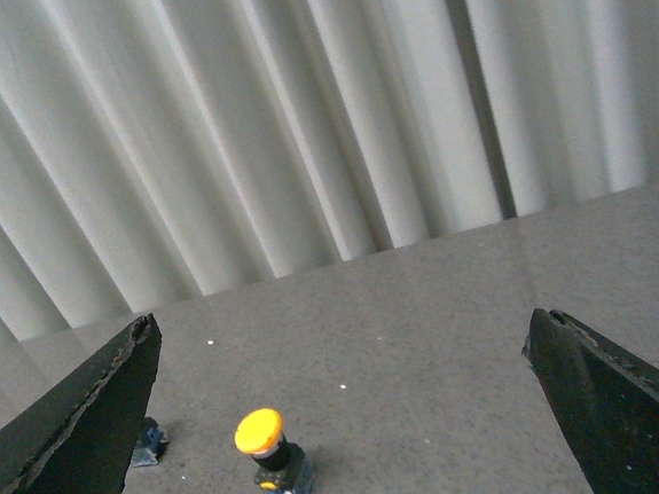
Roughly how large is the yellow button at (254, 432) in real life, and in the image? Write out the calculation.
True span ~ 3.7 cm
Opposite edges: (235, 439), (282, 423)
Span in pixels = sqrt((282 - 235)**2 + (439 - 423)**2) = 50 px
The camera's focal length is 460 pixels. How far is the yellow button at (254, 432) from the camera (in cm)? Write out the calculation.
Distance = focal length * true span / span in pixels = 460 * 3.7 / 50 = 34.0 cm
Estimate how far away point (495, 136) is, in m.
0.595
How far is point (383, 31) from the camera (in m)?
0.569
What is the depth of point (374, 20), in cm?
56.4
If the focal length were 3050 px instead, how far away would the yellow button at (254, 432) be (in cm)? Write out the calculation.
Distance = focal length * true span / span in pixels = 3050 * 3.7 / 50 = 225.7 cm
